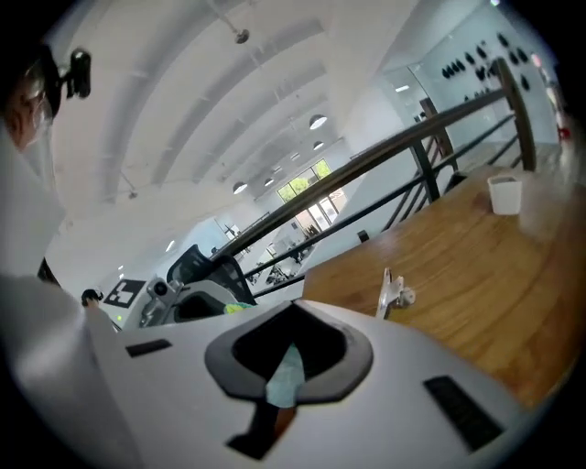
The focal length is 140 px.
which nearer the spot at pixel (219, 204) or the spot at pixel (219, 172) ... The spot at pixel (219, 172).
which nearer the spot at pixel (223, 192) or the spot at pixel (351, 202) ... The spot at pixel (351, 202).
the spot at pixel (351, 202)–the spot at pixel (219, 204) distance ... 5.43 metres.
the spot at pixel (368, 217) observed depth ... 2.04 metres.
